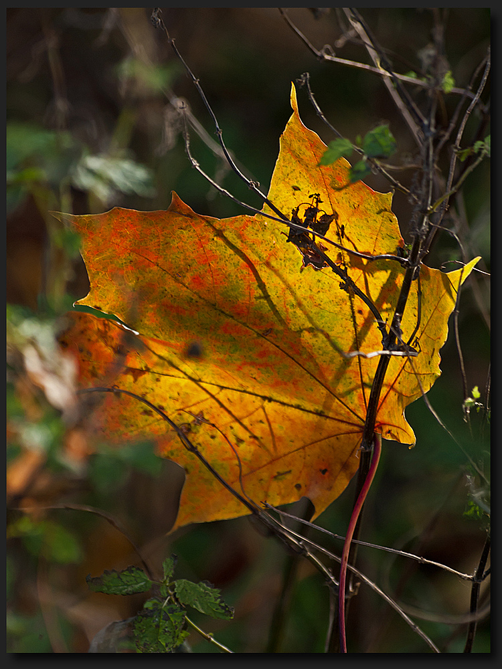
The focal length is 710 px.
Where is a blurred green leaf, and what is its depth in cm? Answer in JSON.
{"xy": [112, 177], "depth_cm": 34.5}
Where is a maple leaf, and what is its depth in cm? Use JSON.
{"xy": [255, 332], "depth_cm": 27.4}
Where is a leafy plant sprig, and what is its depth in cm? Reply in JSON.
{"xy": [164, 606], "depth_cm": 27.1}
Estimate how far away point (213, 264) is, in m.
0.270
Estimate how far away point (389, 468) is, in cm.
33.9
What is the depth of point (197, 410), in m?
0.278
